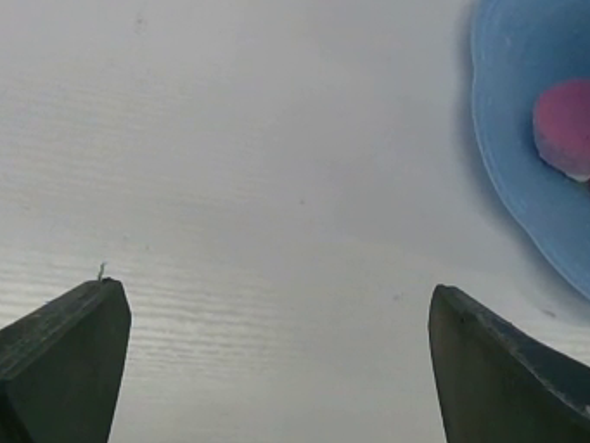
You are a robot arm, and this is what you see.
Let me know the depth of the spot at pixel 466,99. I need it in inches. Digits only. 15.5
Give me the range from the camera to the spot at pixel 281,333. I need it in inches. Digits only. 13.1
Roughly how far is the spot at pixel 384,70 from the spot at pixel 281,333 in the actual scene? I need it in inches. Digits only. 6.4
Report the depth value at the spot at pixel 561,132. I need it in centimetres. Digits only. 36.2
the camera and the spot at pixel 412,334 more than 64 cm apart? No
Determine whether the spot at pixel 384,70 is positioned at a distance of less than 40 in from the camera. Yes
